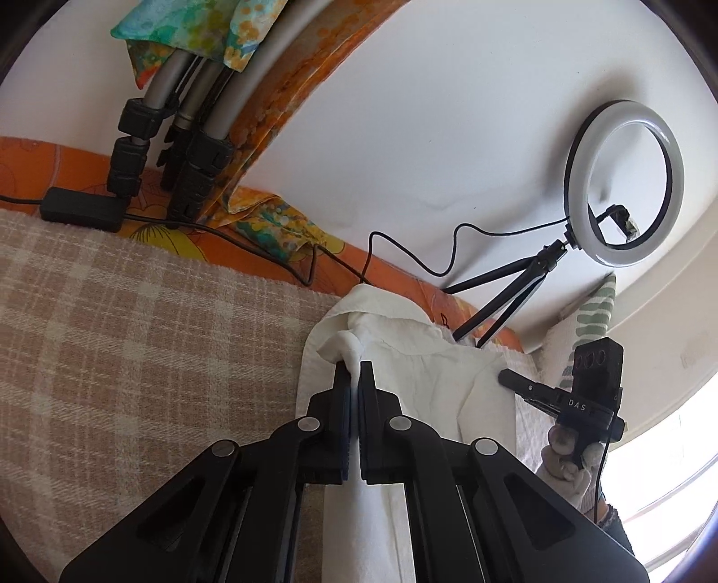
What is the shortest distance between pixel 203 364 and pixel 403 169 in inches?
8.76

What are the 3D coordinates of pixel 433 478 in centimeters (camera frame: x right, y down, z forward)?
(2.1, 4.9, 6.0)

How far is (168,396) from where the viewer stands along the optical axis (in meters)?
0.106

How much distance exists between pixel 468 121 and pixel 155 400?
29.9 cm

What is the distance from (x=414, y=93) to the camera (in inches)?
6.60

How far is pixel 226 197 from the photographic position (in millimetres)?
163

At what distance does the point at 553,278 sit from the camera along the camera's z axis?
1.667 ft

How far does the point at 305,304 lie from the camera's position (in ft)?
0.672

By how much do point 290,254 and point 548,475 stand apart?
36.7cm

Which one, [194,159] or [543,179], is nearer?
[194,159]

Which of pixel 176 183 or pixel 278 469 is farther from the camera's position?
pixel 176 183

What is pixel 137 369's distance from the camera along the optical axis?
0.330 feet

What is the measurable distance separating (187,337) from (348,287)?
155 millimetres

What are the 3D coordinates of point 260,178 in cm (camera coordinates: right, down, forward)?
(-7.8, -10.0, 20.8)

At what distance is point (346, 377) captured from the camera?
114 mm

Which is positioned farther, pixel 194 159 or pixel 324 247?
pixel 324 247

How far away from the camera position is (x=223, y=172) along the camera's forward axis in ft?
0.485
